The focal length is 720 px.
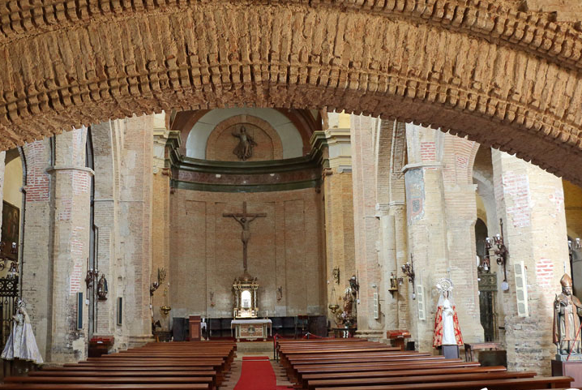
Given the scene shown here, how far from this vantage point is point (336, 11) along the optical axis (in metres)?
5.83

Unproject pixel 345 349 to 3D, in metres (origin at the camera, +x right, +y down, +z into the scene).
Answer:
(1.05, 2.96, 13.98)

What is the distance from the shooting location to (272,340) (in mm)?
25561

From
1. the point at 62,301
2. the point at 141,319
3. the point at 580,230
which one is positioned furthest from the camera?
the point at 580,230

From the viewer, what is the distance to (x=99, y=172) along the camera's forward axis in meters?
18.7

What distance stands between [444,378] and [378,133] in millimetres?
11066

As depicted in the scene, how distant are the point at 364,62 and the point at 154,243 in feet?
69.8

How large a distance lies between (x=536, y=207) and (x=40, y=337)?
9.54 m

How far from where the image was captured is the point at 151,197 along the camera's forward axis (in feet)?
73.1

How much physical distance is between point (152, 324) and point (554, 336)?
53.9 ft

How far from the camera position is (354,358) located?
11458 millimetres

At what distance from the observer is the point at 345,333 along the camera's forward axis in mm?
23201

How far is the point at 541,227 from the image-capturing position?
11887 mm

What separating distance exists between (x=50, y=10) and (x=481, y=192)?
2234 centimetres

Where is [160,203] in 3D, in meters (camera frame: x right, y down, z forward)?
(-5.05, 0.34, 27.62)

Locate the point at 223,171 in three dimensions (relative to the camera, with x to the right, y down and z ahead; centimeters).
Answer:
(-304, -105, 3222)

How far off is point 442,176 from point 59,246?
321 inches

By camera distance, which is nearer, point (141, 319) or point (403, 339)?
point (403, 339)

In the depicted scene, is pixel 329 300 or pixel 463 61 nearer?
pixel 463 61

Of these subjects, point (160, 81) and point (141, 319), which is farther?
point (141, 319)

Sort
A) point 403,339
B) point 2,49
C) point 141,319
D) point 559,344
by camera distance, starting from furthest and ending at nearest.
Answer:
point 141,319 > point 403,339 > point 559,344 > point 2,49

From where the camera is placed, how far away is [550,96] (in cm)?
591

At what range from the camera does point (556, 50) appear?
19.0 feet
